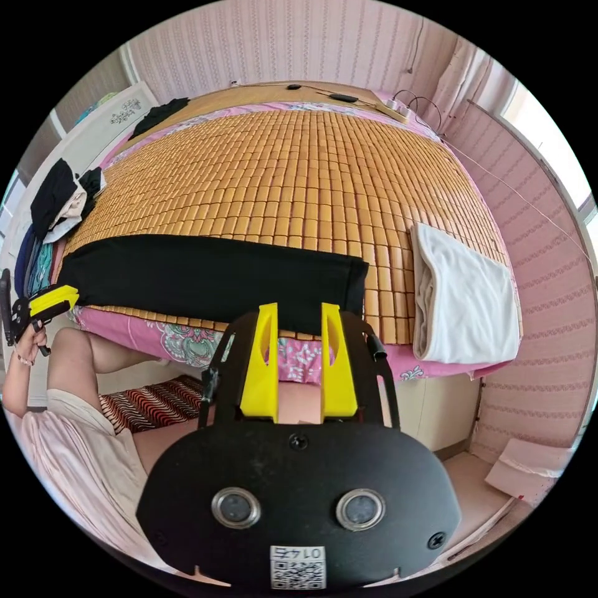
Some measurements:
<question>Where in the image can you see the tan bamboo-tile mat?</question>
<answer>(299, 174)</answer>
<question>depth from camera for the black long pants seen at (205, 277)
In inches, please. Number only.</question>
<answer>9.3</answer>
